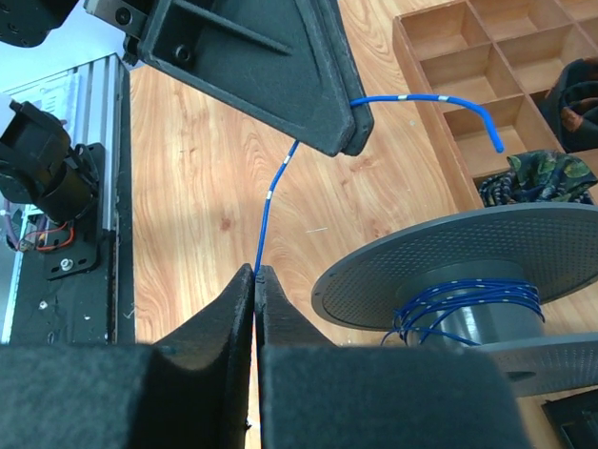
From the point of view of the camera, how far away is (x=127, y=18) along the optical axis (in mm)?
141

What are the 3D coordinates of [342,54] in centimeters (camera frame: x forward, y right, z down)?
(13.0, 1.4, -5.4)

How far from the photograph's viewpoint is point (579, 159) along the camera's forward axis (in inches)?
13.80

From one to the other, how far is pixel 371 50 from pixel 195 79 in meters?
0.483

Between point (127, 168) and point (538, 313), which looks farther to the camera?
point (127, 168)

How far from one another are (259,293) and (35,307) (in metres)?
0.448

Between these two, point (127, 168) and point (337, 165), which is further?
point (127, 168)

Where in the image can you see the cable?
(272, 191)

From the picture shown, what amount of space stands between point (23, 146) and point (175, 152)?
0.609ft

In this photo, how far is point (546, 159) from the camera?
0.357 m

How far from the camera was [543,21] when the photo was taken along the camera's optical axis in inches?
19.95

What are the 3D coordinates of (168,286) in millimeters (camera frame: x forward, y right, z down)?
(438, -142, 67)

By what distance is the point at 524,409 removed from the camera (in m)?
0.330

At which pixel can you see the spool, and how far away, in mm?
(484,245), 232 mm

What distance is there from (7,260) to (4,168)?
0.169 metres

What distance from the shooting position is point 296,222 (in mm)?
450

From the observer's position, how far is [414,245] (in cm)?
22.4

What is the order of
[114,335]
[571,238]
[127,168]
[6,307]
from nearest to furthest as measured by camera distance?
[571,238] < [114,335] < [6,307] < [127,168]

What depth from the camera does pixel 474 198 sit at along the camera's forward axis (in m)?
0.373
